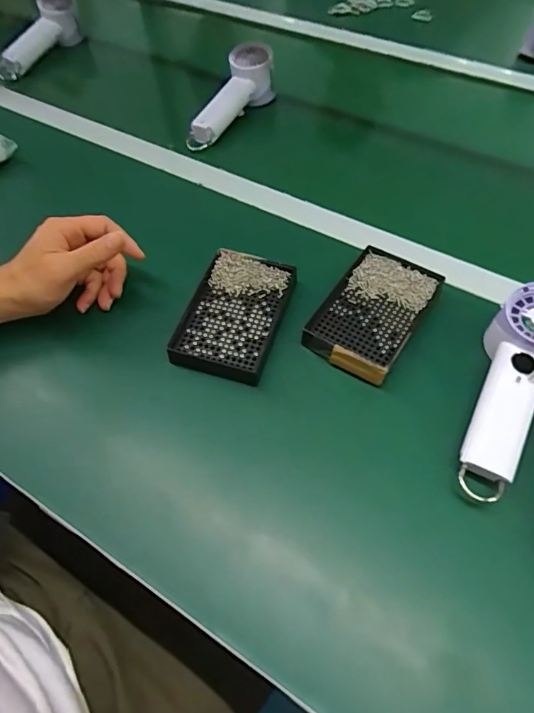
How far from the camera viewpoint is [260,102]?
0.712 metres

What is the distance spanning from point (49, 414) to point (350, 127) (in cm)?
62.8

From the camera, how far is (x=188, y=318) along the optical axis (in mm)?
463

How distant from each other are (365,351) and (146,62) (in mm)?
731

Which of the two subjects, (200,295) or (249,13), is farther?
(249,13)

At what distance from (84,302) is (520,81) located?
80.1 cm

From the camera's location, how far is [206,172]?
0.624 meters

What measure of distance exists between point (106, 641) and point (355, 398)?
32.9cm

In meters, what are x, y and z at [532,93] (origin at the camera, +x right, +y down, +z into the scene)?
(0.451, -0.446, 0.793)

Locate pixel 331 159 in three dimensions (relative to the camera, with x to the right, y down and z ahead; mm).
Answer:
(109, -332, 785)

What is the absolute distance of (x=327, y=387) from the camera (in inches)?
17.08

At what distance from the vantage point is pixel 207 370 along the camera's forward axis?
0.438 m

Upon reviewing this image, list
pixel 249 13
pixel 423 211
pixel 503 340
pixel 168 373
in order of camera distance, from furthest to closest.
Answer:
pixel 249 13 > pixel 423 211 > pixel 168 373 > pixel 503 340

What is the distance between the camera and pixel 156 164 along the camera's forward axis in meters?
0.630

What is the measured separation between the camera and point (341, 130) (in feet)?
2.493

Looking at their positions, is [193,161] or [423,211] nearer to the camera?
[193,161]

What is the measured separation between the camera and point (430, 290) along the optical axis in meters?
0.473

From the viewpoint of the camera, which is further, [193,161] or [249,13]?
[249,13]

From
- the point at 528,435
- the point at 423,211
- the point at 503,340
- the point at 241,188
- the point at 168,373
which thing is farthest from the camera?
the point at 423,211

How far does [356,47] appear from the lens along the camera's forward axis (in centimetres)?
82.6

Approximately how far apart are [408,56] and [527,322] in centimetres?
61.9

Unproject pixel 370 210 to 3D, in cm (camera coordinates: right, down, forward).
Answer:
(18.2, -25.6, 81.6)

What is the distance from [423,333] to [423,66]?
614 millimetres
